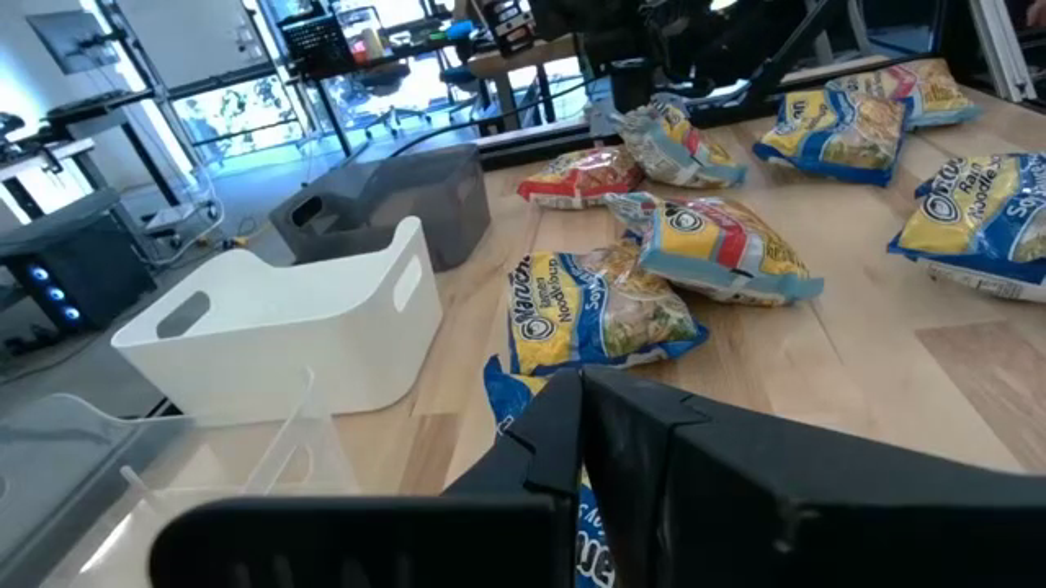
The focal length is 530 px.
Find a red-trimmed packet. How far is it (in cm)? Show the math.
Pixel: (585, 173)
Endpoints: (519, 192), (637, 168)
Apparent size = √((637 - 519)² + (192 - 168)²) = 120 px
True size ≈ 12.8 cm
Depth = focal length · true size / apparent size = 530 · 12.8 / 120 = 56.5 cm
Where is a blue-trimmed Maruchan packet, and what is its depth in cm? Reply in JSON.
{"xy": [971, 236], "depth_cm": 31.0}
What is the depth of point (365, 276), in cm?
44.9
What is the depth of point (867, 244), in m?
0.386
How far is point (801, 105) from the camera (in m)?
0.543
